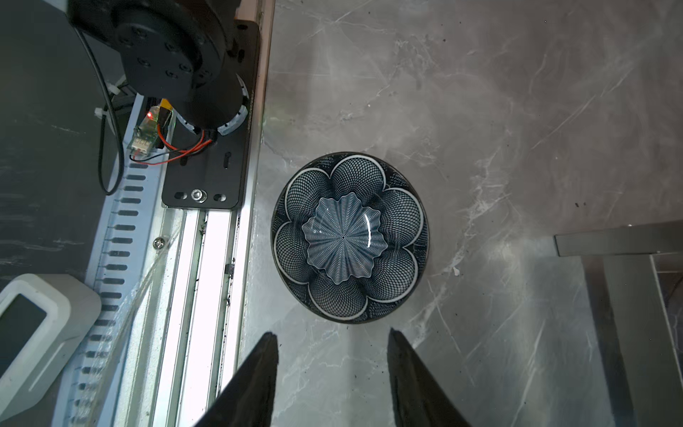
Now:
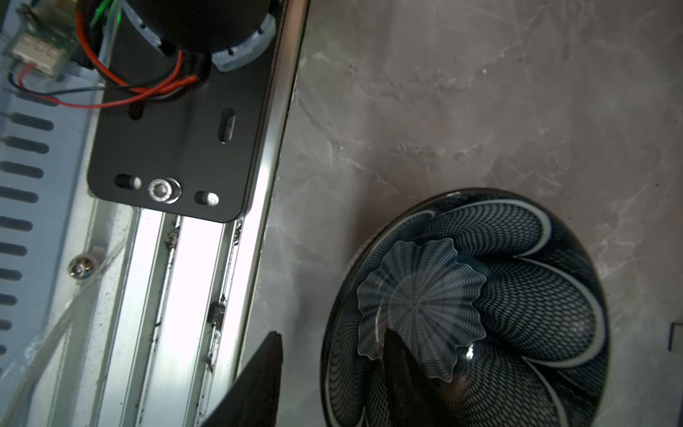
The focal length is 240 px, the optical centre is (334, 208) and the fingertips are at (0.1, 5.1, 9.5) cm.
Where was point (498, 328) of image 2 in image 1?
[391, 238]
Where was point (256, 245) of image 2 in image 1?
[249, 223]
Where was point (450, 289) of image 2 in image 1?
[364, 224]
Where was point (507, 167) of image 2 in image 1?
[396, 154]
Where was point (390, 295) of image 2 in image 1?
[327, 233]
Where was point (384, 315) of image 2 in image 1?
[325, 245]
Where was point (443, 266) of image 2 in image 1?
[355, 211]
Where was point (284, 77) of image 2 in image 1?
[256, 132]
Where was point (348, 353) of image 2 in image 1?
[302, 263]
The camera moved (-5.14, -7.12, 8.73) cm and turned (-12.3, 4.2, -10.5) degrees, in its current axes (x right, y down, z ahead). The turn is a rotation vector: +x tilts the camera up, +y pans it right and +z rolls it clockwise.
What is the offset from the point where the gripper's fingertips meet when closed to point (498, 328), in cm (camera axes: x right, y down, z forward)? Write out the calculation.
Match in image 1: (391, 238)
Lens distortion: small
With the camera's turn undone = (391, 238) rotated by (12.3, -4.2, 10.5) degrees = (371, 195)
Parallax in y = 195 - 328 = -133 px
Pixels from centre = 195 - 208 = -13 px
Depth = (focal length * move down - pixels from centre * move ahead) / parallax = (240 * (-7.12) - (-13) * 8.73) / (-133) = (-1708.8 - (-113.49)) / (-133) = -1595.31 / (-133) = 12.0 cm
Right of the camera ≈ 8.3 cm
Down from the camera ≈ 5.6 cm
Offset = (right, down, depth) - fingertips = (8.3, 5.6, 12.0) - (0.1, 5.1, 9.5) = (8.2, 0.5, 2.5) cm
Between the fingers? no
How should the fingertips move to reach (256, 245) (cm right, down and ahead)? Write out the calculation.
Match in image 1: (249, 223)
Lens distortion: small
With the camera's turn undone = (249, 223) rotated by (12.3, -4.2, 10.5) degrees = (230, 153)
Parallax in y = 153 - 245 = -92 px
Pixels from centre = 153 - 208 = -55 px
Depth = (focal length * move down - pixels from centre * move ahead) / parallax = (240 * (-7.12) - (-55) * 8.73) / (-92) = (-1708.8 - (-480.15)) / (-92) = -1228.65 / (-92) = 13.4 cm
Right of the camera ≈ -4.3 cm
Down from the camera ≈ 1.9 cm
Offset = (right, down, depth) - fingertips = (-4.3, 1.9, 13.4) - (0.1, 5.1, 9.5) = (-4.4, -3.2, 3.9) cm
Between the fingers? no
